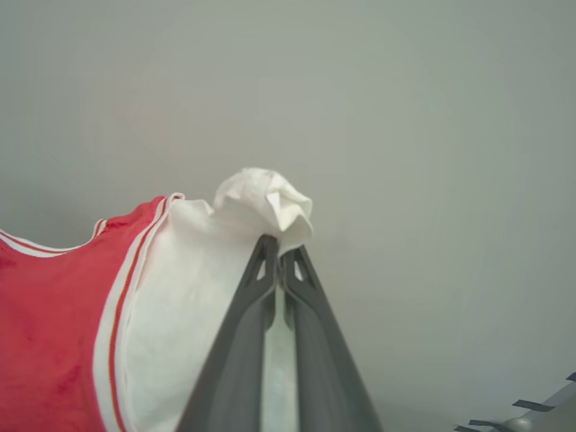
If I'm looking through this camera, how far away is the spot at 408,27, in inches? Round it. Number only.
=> 10
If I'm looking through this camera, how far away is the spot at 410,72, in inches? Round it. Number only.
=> 10
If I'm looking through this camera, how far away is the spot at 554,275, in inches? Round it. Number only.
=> 14
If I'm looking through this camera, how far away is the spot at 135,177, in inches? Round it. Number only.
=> 13
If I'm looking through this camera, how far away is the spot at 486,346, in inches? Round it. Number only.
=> 17
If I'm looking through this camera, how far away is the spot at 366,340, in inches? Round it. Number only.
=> 17
